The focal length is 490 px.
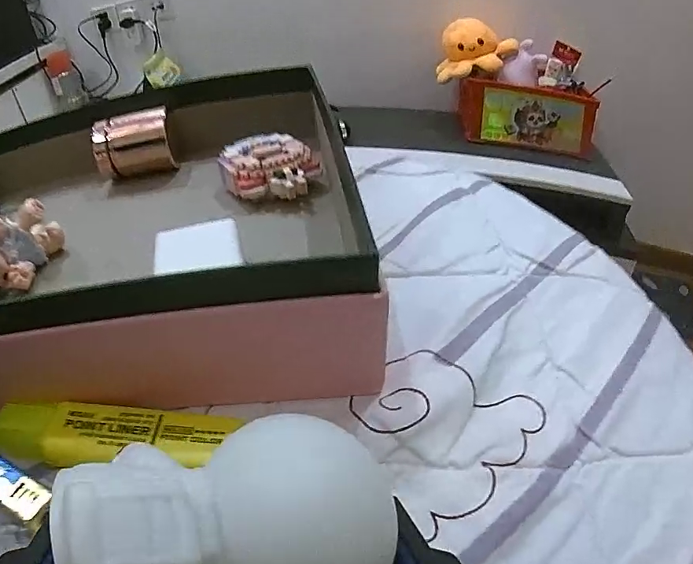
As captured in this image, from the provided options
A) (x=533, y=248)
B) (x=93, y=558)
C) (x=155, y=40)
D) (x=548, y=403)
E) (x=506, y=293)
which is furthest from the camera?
(x=155, y=40)

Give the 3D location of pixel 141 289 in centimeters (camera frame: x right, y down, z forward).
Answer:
(-6.0, 0.1, 13.4)

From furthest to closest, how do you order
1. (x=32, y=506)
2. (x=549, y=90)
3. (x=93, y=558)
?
1. (x=549, y=90)
2. (x=32, y=506)
3. (x=93, y=558)

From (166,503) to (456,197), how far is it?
238 mm

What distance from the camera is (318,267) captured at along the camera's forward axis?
0.139 meters

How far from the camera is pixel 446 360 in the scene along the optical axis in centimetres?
18.1

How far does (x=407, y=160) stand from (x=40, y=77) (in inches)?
49.38

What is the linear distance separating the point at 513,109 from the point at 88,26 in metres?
1.139

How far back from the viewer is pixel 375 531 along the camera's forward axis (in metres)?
0.079

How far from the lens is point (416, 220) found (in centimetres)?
25.4

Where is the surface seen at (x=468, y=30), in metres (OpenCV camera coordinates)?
(0.308, -0.581, 0.991)

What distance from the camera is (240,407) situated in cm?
16.7

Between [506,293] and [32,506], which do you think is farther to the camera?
[506,293]

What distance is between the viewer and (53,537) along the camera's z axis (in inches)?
2.40

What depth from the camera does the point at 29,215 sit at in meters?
0.223

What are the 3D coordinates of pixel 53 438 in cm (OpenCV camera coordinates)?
(-10.1, 5.3, 14.1)

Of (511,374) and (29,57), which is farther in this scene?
(29,57)

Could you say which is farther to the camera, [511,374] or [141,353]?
[511,374]

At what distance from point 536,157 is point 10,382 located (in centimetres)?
112.9

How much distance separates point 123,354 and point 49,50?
1398 mm

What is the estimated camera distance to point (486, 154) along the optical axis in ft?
3.435

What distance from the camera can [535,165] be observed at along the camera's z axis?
3.351ft

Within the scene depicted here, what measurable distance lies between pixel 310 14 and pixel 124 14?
502 mm
